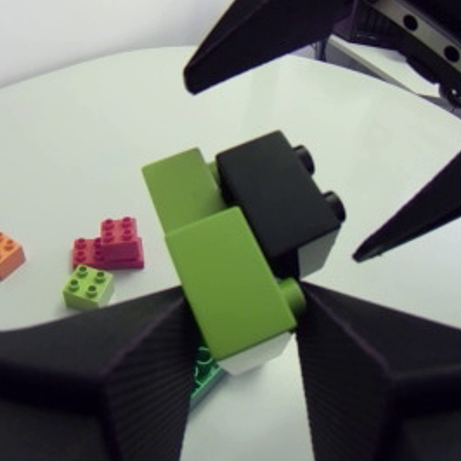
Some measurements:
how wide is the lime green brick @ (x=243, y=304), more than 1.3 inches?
no
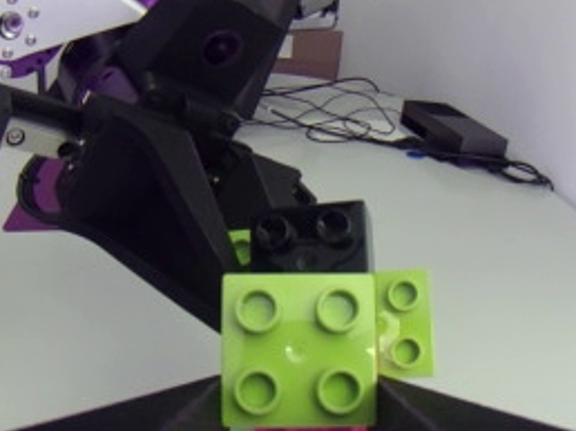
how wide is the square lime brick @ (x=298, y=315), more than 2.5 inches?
no
